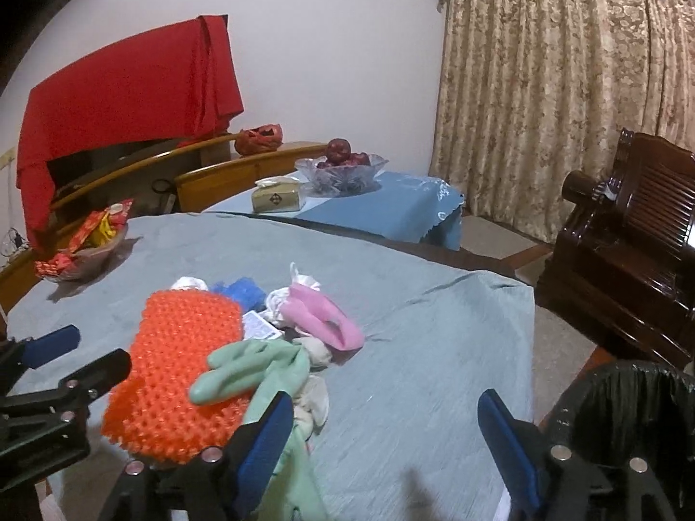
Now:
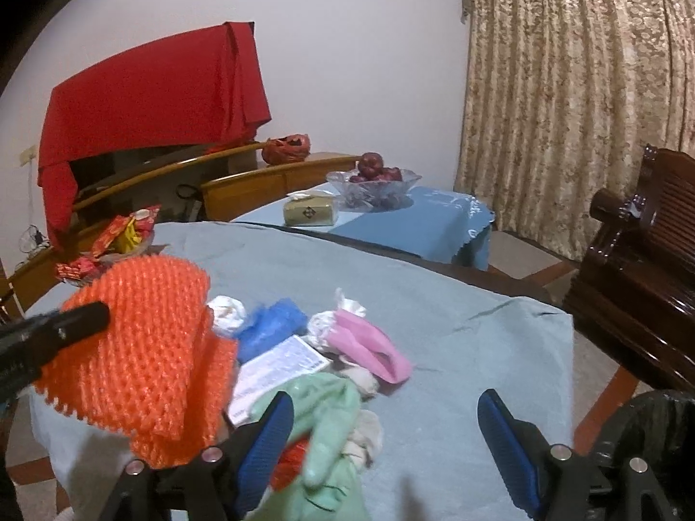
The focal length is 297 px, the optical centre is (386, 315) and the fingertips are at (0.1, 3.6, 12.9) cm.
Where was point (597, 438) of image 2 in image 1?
[557, 406]
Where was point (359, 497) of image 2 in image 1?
[307, 462]
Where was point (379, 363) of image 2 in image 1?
[329, 331]
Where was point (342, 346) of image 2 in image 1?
[295, 316]
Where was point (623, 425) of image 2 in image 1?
[585, 393]
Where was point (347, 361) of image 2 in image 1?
[300, 331]
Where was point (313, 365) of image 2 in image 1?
[266, 337]
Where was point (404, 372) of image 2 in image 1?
[354, 340]
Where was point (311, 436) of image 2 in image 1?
[254, 397]
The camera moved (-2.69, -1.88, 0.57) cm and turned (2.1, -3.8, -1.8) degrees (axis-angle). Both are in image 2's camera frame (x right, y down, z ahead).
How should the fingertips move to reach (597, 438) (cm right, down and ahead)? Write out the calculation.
Match in image 1: (557, 406)
Lens distortion: too large to triangulate
Estimated depth ≈ 18.8 cm
Right of the camera ≈ 17.9 cm
Down from the camera ≈ 10.5 cm
Offset = (right, down, depth) - fingertips = (17.9, 10.5, 18.8) - (0.1, 3.6, 12.9) = (17.8, 6.9, 5.9) cm
Between the fingers? no
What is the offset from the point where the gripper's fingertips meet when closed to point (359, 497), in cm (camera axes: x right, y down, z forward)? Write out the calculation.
Match in image 1: (307, 462)
Lens distortion: too large to triangulate
Estimated depth ≈ 16.8 cm
Right of the camera ≈ -1.8 cm
Down from the camera ≈ 11.9 cm
Offset = (right, down, depth) - fingertips = (-1.8, 11.9, 16.8) - (0.1, 3.6, 12.9) = (-1.9, 8.3, 3.9) cm
Between the fingers? no
